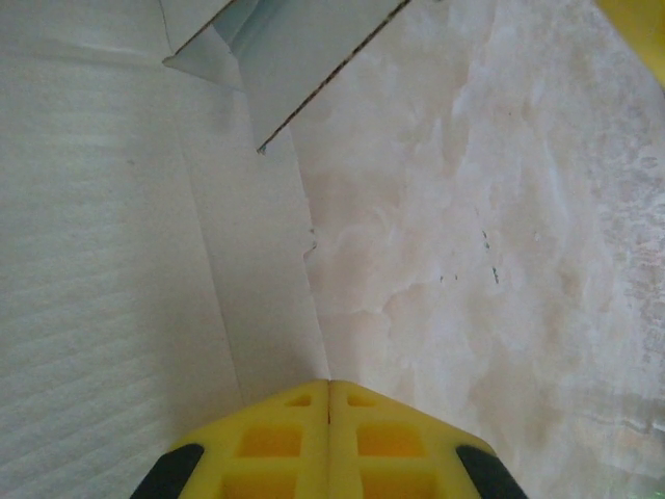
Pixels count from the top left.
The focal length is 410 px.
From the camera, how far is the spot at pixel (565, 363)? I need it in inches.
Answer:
7.2 inches
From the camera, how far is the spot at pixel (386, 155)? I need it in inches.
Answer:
4.9 inches
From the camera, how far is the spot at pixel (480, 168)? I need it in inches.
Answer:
6.2 inches
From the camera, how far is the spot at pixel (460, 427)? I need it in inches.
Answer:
5.3 inches
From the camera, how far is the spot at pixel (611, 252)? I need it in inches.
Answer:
9.2 inches
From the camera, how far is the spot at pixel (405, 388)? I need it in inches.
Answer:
4.7 inches
